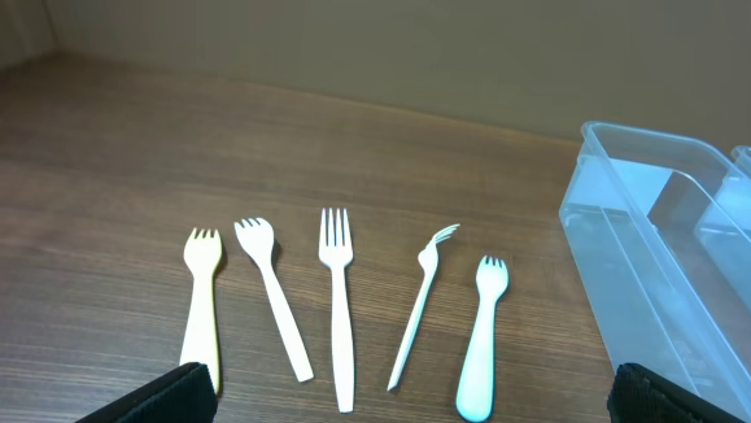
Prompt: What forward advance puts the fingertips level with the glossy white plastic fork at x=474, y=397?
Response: 11.8 cm

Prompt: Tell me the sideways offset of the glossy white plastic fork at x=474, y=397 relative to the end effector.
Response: right: 3.7 cm

